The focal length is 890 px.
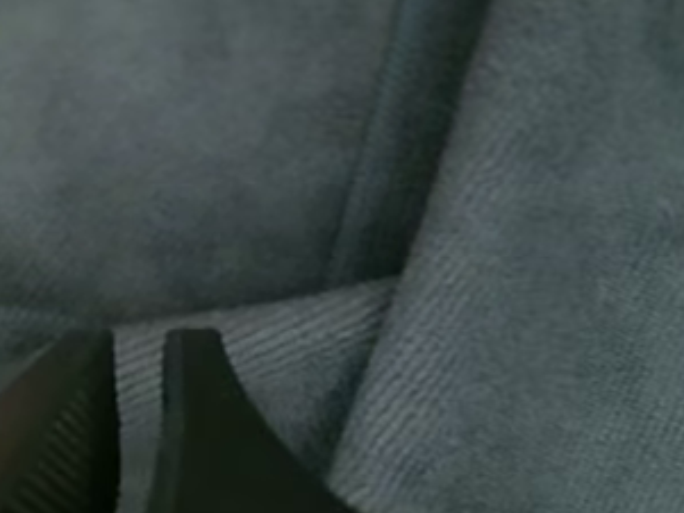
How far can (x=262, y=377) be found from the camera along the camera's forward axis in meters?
0.19

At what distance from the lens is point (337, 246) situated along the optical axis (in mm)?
197

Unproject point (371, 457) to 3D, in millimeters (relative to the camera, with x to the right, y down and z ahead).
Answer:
(5, 39, 184)

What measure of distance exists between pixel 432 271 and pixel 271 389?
0.04m

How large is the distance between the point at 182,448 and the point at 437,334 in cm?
11.0

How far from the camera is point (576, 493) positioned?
19.9cm

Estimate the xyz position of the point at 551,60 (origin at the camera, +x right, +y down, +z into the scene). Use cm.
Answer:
(4.5, -4.3, 19.3)

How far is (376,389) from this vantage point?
18.5 centimetres

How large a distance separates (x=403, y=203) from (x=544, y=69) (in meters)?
0.04

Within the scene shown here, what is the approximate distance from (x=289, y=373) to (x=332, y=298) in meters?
0.02

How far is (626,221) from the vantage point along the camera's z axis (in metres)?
0.20

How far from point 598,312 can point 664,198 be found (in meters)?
0.03

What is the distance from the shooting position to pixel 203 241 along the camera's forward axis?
0.634 feet

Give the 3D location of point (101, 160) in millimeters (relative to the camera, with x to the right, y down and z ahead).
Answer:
(-54, -21, 191)

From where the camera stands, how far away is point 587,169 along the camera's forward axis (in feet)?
0.65

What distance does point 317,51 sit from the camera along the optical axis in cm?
19.7

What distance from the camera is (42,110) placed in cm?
19.0
